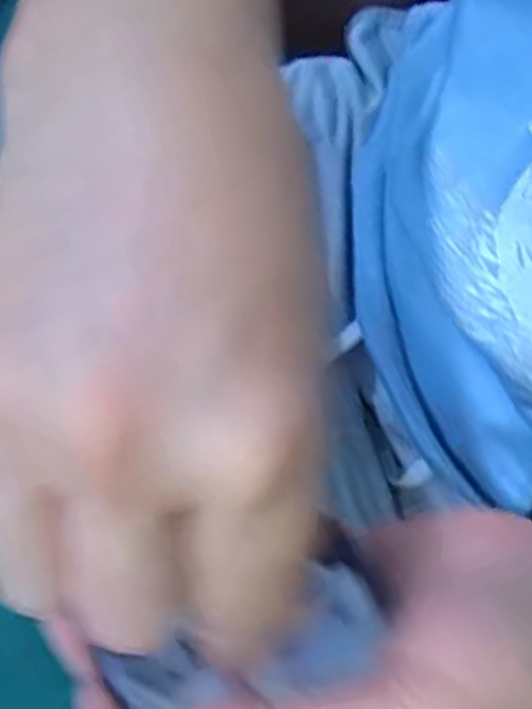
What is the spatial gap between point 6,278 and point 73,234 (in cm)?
1.5

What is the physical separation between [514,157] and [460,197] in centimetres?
2.3

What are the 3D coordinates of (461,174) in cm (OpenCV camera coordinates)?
(7.3, -6.8, 33.6)

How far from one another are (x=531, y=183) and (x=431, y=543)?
14.9 centimetres

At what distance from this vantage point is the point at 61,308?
150mm

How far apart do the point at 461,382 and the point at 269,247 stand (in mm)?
231

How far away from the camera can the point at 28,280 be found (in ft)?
0.508

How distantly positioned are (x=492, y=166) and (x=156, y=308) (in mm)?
218

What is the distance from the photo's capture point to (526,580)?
0.757ft

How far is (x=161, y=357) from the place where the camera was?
148 millimetres

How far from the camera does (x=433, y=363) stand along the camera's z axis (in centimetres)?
37.5

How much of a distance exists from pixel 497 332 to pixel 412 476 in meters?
0.098

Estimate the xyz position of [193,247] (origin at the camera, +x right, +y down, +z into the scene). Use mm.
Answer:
(-13, -19, 156)

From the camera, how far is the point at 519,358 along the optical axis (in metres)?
0.333

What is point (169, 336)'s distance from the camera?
14.9 cm

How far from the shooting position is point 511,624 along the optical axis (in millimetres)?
216

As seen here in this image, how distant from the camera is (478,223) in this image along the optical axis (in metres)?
0.337

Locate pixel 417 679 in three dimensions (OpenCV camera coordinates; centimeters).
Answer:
(3.4, 7.4, 19.6)
